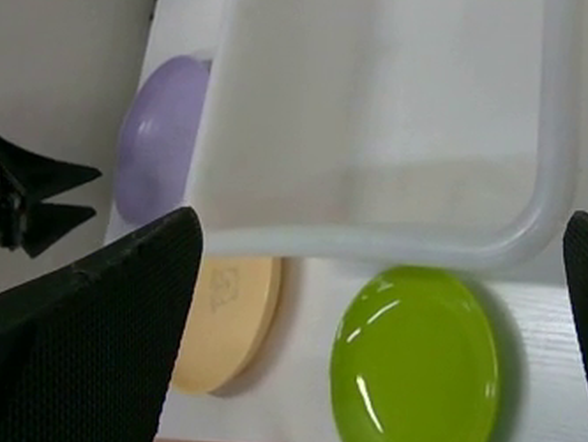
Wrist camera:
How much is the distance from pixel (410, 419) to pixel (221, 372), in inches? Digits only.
8.7

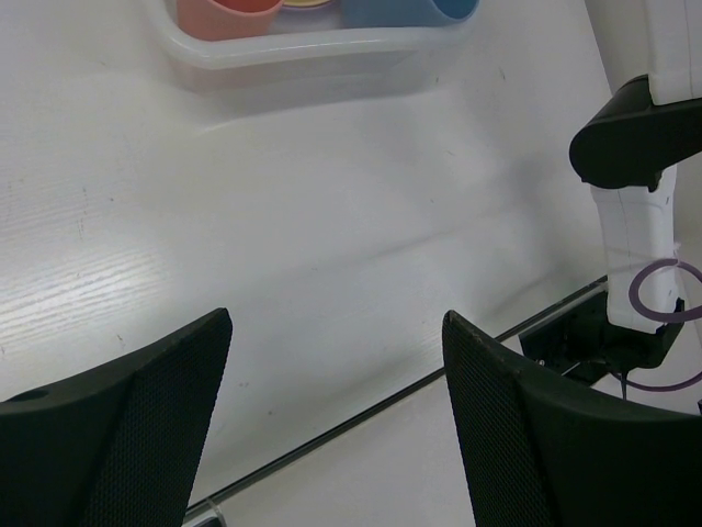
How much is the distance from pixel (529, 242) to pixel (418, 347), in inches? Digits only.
9.1

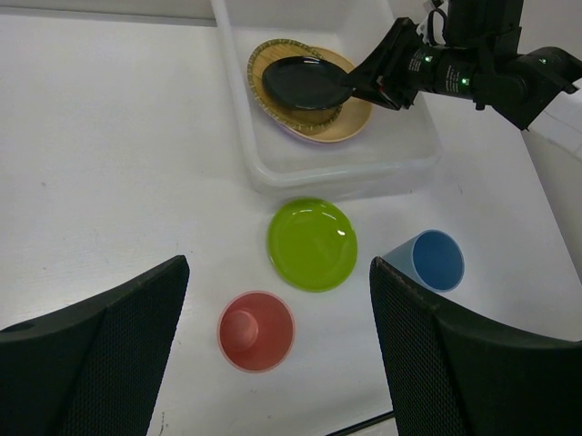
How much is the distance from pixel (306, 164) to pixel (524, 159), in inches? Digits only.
20.6

